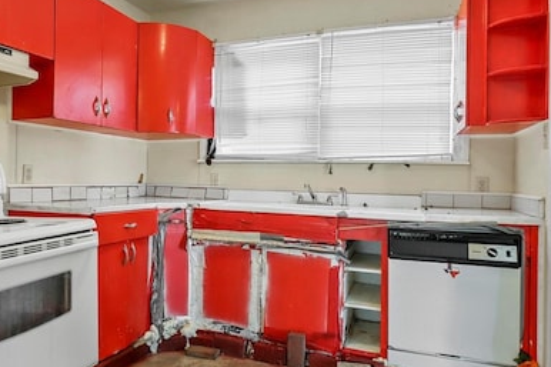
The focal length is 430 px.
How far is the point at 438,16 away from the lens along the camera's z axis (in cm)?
314

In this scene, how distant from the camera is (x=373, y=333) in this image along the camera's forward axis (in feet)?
9.51

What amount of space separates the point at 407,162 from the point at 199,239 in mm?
1543

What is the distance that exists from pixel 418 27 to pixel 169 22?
6.75 ft

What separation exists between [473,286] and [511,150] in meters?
1.03

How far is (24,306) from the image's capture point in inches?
61.0

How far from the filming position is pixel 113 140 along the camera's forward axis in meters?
3.31

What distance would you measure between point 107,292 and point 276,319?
104 centimetres

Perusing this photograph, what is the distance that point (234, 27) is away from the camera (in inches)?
140

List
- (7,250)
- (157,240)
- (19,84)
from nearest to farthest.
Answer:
(7,250) → (19,84) → (157,240)

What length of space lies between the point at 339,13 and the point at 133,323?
263 centimetres

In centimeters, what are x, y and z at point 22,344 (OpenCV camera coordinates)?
(-94, 60, 152)

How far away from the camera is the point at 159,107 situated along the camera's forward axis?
3.08 meters

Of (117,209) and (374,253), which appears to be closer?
(117,209)

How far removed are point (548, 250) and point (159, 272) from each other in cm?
212

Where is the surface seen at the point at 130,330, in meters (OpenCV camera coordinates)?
(-0.88, 0.88, 2.53)

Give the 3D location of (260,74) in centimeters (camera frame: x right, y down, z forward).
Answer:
(-13, -88, 350)

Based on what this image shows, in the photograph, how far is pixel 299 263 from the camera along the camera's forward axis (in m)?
2.68

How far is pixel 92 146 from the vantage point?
3069mm

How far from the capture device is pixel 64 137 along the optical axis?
282cm

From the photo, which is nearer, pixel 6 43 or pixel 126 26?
pixel 6 43

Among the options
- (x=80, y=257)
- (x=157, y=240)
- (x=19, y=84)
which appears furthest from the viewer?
(x=157, y=240)

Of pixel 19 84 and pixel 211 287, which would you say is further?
pixel 211 287
